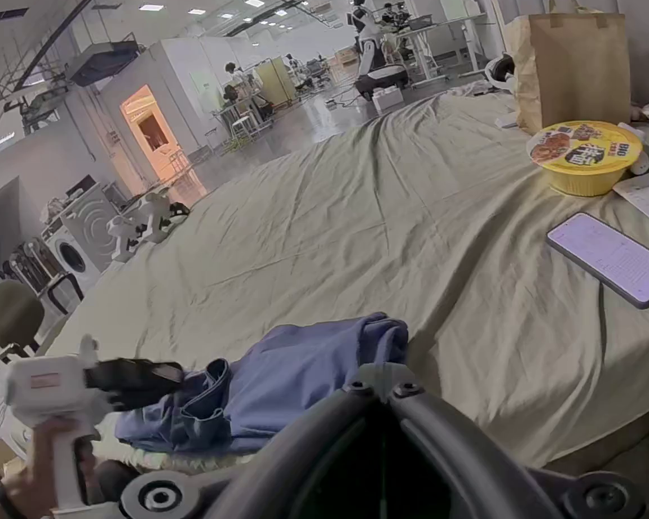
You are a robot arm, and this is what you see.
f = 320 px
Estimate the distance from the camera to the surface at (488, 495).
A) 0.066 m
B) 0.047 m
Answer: B
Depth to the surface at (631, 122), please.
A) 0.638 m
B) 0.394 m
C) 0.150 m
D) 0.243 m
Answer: B
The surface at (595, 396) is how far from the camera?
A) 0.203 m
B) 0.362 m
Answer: A
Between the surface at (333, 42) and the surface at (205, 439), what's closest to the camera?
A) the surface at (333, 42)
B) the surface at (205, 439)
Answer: B
